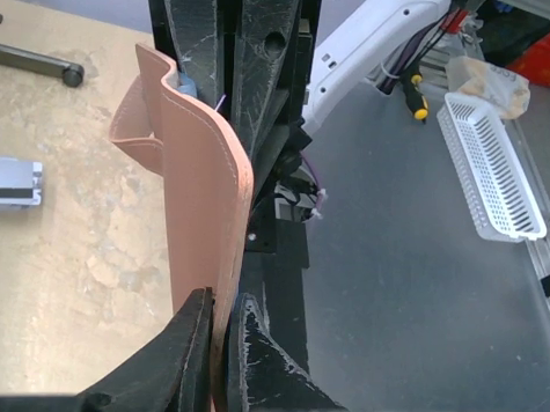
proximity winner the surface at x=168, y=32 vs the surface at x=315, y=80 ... The surface at x=168, y=32
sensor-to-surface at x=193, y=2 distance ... 18 centimetres
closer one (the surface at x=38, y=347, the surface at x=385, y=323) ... The surface at x=38, y=347
